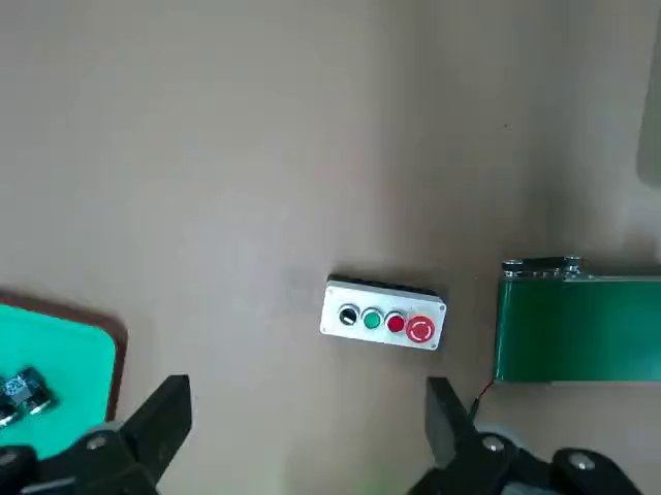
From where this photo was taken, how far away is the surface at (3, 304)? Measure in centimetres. Seen from the camera, the surface at (3, 304) lies at a depth of 61.6 centimeters.
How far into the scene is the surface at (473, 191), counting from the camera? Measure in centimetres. From the look of it, the surface at (473, 191) is 59.3 centimeters from the camera.
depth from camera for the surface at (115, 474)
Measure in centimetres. The distance from the camera to the surface at (115, 474) comes out to 8.2 centimeters.
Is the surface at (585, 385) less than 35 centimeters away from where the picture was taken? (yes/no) no
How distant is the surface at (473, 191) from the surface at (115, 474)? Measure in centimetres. From the surface at (115, 474) to the surface at (473, 191) it is 58.7 centimeters.
